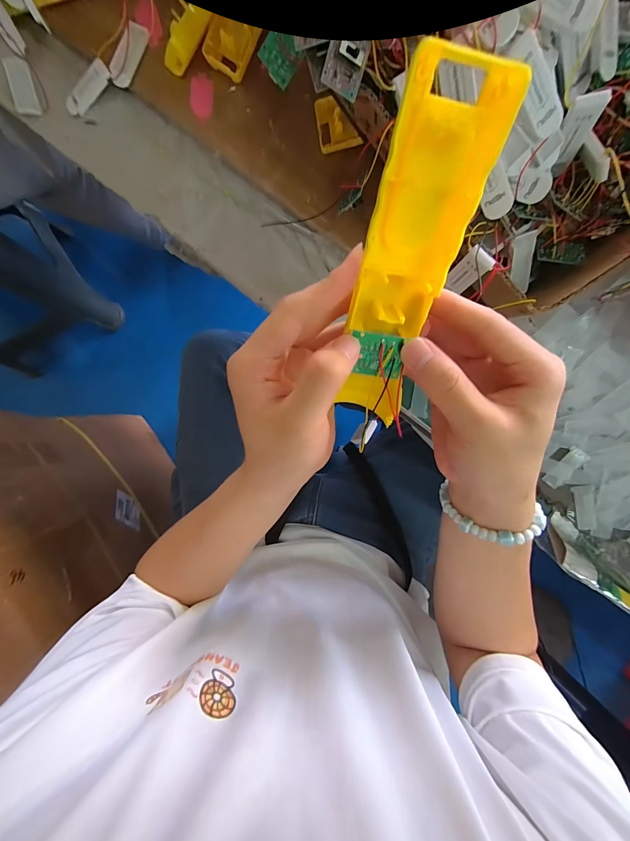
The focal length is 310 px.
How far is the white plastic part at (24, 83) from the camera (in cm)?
31.2
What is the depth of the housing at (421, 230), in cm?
15.4
